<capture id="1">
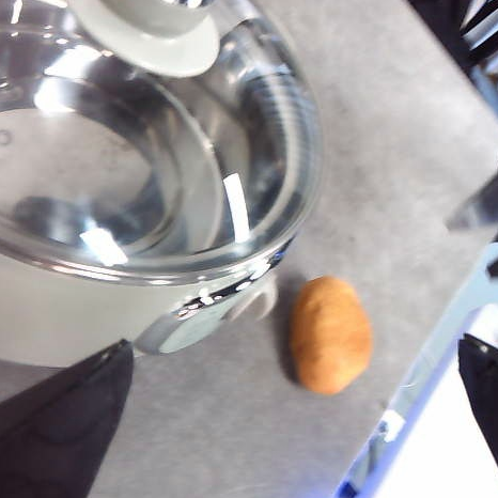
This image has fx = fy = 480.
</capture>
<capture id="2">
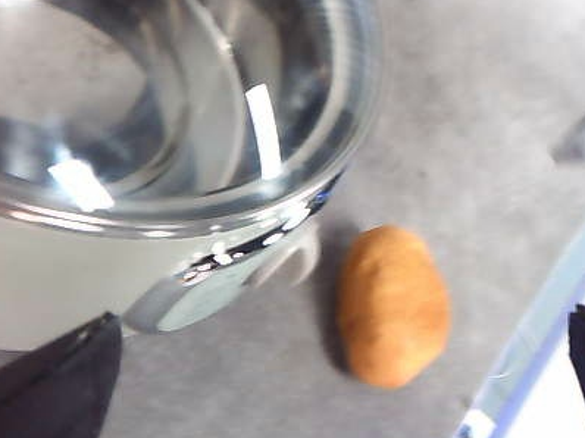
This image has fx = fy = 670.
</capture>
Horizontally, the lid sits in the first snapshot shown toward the left.
